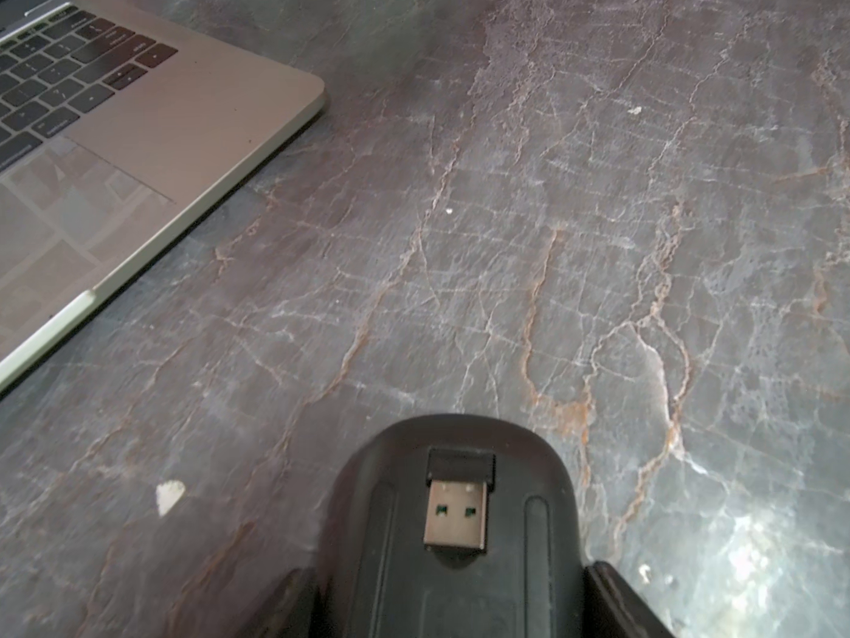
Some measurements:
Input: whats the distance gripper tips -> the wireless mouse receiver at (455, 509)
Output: Looks like 2.2 centimeters.
